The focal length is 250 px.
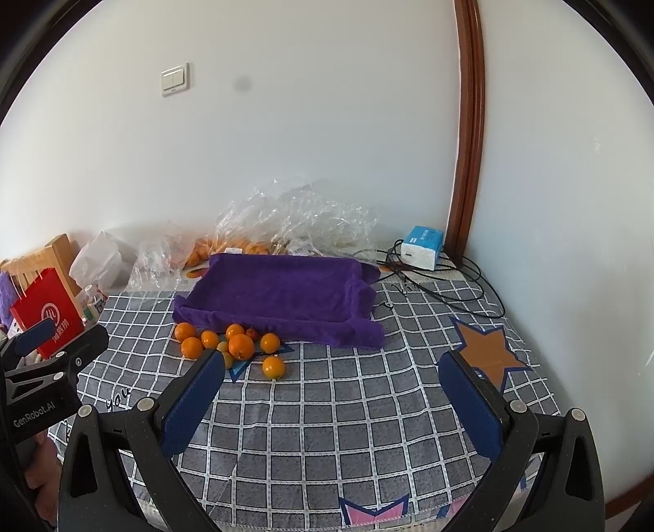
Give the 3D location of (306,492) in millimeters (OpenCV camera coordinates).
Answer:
(-29, 244, 211)

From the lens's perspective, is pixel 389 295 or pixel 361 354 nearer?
pixel 361 354

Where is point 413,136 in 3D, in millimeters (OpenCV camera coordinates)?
(217, -383, 574)

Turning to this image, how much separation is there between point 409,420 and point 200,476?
0.281 m

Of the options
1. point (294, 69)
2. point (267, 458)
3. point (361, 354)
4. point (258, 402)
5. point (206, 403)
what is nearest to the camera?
point (206, 403)

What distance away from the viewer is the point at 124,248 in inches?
26.09

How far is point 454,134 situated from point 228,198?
661 mm

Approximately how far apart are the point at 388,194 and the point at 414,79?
0.346 m

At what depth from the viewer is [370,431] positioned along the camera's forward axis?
276 mm

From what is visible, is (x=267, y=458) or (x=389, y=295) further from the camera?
(x=389, y=295)

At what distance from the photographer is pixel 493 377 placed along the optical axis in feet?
1.056

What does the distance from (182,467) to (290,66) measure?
31.72 inches

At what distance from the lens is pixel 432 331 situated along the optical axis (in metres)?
0.420

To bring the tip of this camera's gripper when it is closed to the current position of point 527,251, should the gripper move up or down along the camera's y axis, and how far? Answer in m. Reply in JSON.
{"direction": "up", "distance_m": 0.097}

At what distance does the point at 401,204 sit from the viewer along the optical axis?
68.0cm

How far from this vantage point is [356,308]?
428 mm

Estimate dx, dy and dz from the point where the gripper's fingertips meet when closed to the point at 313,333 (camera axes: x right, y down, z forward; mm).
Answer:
(-31, 51, 270)

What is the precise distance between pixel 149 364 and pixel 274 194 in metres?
0.503

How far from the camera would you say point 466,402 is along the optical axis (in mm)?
78

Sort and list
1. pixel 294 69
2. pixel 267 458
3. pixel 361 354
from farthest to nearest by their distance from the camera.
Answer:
pixel 294 69
pixel 361 354
pixel 267 458

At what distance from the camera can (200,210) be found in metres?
0.637

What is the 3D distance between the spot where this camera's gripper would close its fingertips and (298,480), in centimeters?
22.4

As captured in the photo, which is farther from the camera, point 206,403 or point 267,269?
point 267,269

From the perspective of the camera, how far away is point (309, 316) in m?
0.452

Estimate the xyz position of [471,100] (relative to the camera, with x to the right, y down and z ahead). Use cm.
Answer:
(37.5, -48.1, 47.5)

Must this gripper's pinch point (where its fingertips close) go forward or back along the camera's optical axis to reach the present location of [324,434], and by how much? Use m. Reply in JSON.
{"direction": "forward", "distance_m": 0.145}

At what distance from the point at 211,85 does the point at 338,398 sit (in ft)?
2.447
